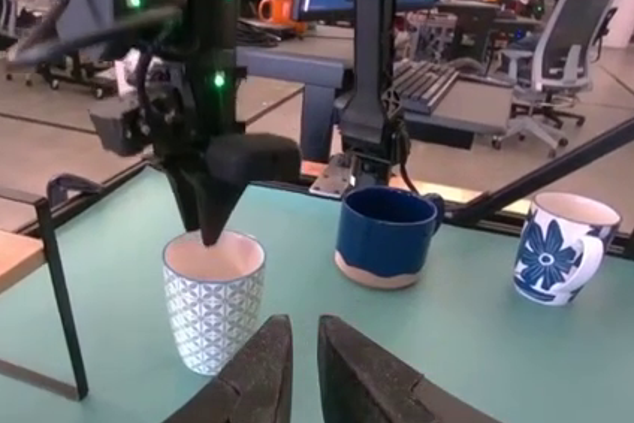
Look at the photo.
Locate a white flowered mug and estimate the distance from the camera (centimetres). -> x=556, y=247, 50.4cm
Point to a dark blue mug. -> x=385, y=236
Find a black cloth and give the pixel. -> I can't see the black cloth here.
